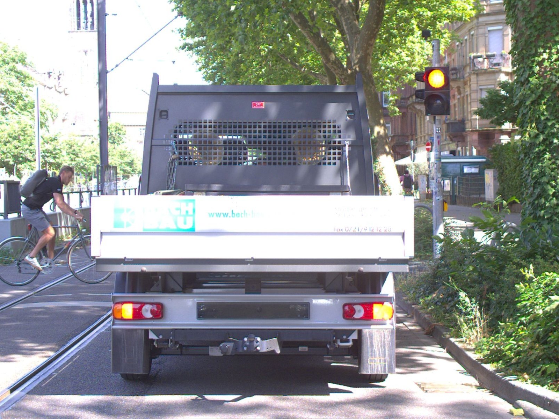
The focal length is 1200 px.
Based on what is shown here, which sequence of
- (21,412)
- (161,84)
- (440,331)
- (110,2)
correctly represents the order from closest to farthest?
(21,412), (161,84), (440,331), (110,2)

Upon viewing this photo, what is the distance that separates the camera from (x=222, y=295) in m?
8.92

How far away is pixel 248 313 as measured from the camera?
817 cm

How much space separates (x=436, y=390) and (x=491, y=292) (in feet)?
10.2

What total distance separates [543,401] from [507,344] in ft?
5.09

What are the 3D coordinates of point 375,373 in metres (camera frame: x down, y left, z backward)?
(1.16, -0.68, -8.52)

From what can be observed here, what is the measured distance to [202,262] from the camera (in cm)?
767

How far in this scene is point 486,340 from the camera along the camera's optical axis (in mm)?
10162

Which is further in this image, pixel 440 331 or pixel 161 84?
pixel 440 331

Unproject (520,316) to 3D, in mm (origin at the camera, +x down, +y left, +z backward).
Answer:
(917, -2068, -10303)

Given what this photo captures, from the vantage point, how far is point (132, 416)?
25.3 feet

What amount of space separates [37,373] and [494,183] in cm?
4615

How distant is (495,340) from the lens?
10163 millimetres

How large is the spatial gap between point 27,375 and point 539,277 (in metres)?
4.01

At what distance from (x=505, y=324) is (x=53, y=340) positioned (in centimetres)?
421

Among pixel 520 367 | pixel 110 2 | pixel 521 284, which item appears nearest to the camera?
pixel 520 367

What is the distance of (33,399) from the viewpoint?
8232 mm

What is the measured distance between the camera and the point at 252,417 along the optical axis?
25.2 ft

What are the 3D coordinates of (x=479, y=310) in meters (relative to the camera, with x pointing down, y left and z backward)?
(0.84, -1.69, -10.12)

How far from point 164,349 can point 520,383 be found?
246cm

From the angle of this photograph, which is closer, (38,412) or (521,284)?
(38,412)

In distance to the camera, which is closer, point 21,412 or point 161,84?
point 21,412

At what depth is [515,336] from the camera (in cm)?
904
